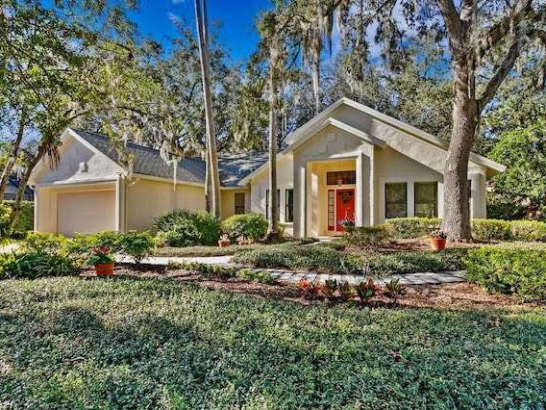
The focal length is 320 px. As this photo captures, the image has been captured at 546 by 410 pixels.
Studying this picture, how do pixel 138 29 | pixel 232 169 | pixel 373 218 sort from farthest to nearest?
pixel 232 169 > pixel 373 218 > pixel 138 29

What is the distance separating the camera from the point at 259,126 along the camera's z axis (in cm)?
1335

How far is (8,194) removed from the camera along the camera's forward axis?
26.6m

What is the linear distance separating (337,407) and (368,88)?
2425 centimetres

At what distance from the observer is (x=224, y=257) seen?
9498 mm

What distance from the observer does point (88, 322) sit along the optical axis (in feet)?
13.1

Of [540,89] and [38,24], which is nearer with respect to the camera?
[38,24]

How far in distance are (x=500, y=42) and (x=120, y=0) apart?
36.1 feet

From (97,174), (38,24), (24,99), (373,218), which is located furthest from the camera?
(97,174)

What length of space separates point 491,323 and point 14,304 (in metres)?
6.47

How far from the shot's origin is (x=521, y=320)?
148 inches

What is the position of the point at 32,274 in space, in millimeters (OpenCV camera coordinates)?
(-4935, 1430, 6615)

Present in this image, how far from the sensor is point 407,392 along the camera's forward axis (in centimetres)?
241

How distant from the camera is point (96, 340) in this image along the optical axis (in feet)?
11.5

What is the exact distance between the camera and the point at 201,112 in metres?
22.3

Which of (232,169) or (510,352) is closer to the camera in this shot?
(510,352)

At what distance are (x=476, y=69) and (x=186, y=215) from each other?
1080 centimetres

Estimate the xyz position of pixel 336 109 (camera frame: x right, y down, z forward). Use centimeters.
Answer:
(293, -436, 1431)

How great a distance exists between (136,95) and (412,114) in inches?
690

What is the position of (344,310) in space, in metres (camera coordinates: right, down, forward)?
(0.99, 1.45, 4.33)

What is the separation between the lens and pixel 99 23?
24.8 ft

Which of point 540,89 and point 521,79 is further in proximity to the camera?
point 521,79

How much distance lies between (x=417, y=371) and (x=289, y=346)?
117 centimetres
